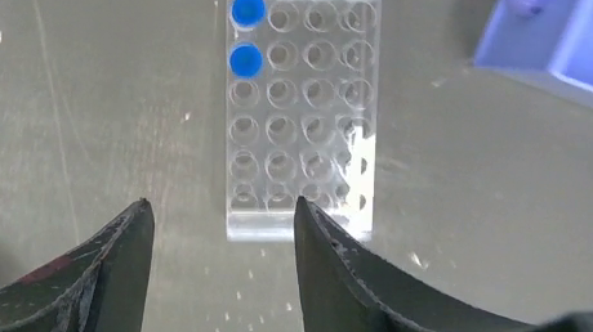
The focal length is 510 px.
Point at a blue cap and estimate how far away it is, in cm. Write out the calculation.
Position in the image: (246, 5)
Opposite edges: (231, 10), (264, 10)
Size in pixels = 264 - 231 = 33 px
Real size ≈ 1.3 cm
Distance from the camera = focal length * real size / size in pixels = 510 * 1.3 / 33 = 20.1 cm
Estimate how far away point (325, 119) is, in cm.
26.3
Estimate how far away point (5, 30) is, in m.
0.28
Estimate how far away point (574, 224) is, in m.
0.30
